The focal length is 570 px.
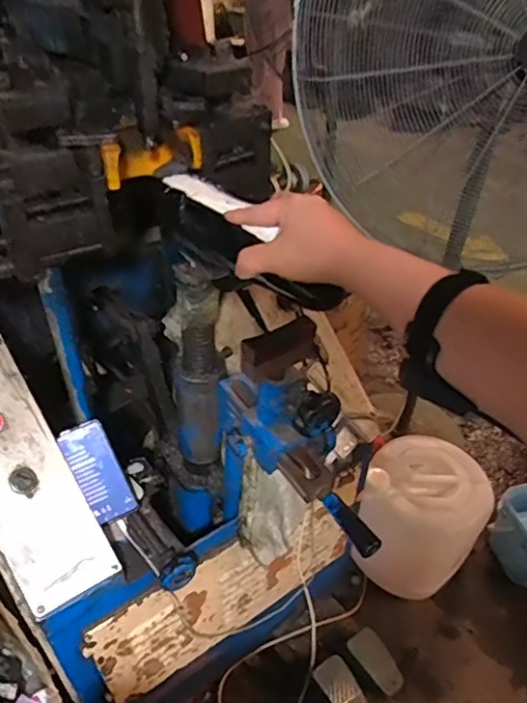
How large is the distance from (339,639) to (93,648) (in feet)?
2.213

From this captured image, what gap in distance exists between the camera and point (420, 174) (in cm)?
135.3

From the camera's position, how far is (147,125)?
0.669 meters

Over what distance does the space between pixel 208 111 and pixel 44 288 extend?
29.5cm

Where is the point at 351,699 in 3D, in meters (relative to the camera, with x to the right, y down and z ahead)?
(0.189, 0.746, 1.147)

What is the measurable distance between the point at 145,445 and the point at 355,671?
709 millimetres

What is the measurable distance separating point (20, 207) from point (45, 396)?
47.6 cm

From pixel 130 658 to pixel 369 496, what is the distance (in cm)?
66.4

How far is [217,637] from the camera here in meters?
1.063

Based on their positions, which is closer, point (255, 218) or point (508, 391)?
point (508, 391)

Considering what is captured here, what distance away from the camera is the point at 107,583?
79.8 centimetres

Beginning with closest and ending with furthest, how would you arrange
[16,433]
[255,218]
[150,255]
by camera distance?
[255,218] → [16,433] → [150,255]

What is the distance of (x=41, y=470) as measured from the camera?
31.62 inches

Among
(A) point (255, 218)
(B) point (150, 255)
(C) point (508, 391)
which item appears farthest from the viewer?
(B) point (150, 255)

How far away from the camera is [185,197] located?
2.028 ft

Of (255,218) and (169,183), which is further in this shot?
(169,183)

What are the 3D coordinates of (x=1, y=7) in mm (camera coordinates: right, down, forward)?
(-299, -388, 714)

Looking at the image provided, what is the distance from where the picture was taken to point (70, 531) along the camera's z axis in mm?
787

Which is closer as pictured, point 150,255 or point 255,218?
point 255,218

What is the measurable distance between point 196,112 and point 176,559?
1.977ft

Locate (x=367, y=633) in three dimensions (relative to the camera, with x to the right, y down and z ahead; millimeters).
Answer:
(238, 649, 1244)

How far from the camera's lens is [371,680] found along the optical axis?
3.870ft

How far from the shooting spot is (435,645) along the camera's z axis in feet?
4.418
